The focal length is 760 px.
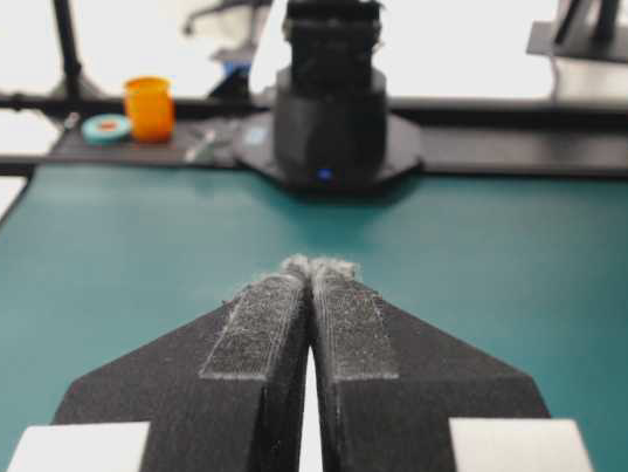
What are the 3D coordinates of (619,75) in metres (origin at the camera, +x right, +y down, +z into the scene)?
(0.447, -0.235, 1.114)

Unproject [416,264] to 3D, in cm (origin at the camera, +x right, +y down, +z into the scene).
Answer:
(9.2, 2.5, 68.1)

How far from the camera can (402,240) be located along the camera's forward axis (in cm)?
71.6

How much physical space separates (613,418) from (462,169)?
1.231 feet

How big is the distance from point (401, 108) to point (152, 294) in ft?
1.511

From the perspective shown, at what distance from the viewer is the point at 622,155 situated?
88.8 cm

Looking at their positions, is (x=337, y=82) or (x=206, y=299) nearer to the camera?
(x=206, y=299)

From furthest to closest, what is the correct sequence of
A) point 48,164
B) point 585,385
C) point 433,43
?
point 433,43 → point 48,164 → point 585,385

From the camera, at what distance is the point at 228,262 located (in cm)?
67.4

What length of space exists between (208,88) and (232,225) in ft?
1.295

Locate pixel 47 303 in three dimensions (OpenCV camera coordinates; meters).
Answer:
(-0.216, 0.055, 0.616)

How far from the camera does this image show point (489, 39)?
125.0cm

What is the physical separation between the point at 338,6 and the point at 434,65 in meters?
0.467

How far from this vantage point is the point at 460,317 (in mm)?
616

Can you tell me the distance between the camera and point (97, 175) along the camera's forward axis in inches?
31.93

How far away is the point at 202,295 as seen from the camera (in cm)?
63.2

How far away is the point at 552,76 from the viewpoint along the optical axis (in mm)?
1105

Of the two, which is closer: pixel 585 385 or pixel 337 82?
pixel 585 385

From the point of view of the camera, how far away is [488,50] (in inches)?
47.27

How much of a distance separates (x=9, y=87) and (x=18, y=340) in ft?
1.933

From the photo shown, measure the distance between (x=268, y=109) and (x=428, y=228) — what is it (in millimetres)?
336

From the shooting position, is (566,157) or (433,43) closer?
(566,157)

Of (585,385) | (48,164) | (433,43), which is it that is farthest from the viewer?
(433,43)
